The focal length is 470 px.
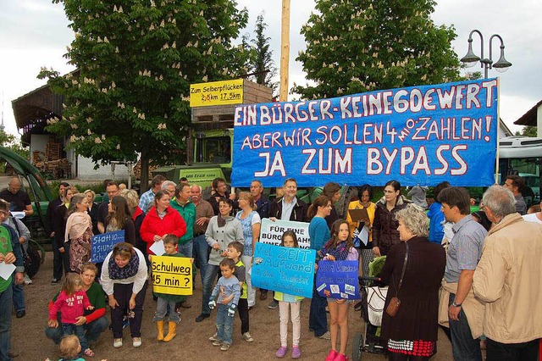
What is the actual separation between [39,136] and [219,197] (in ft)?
105

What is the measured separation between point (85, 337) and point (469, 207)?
14.9 ft

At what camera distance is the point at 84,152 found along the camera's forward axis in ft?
54.5

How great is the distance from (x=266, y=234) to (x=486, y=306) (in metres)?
3.16

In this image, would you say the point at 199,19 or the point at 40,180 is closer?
the point at 40,180

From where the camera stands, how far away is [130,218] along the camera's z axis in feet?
21.4

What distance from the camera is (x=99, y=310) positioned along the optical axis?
5613mm

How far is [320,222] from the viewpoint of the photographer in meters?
5.84

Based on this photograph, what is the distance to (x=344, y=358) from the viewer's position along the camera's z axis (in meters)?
4.97

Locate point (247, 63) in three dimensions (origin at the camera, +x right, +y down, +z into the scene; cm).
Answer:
(-106, -530, 2122)

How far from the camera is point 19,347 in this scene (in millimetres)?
5793

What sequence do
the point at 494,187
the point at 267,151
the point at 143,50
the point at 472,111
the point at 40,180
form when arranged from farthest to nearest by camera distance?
the point at 143,50, the point at 40,180, the point at 267,151, the point at 472,111, the point at 494,187

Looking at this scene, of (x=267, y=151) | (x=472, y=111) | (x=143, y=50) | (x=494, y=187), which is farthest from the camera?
(x=143, y=50)

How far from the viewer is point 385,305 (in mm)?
3957

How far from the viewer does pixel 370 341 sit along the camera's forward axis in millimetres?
4852

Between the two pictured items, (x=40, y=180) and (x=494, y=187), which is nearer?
(x=494, y=187)

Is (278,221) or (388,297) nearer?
(388,297)

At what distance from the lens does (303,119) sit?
8.23 m

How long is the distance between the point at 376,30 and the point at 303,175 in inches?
552

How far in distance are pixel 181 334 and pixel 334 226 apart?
262 centimetres

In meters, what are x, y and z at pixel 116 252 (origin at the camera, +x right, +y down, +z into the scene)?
(-1.82, 0.85, 5.50)

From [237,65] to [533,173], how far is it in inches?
446

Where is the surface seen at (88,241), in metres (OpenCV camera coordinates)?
(-2.63, 0.89, 6.73)
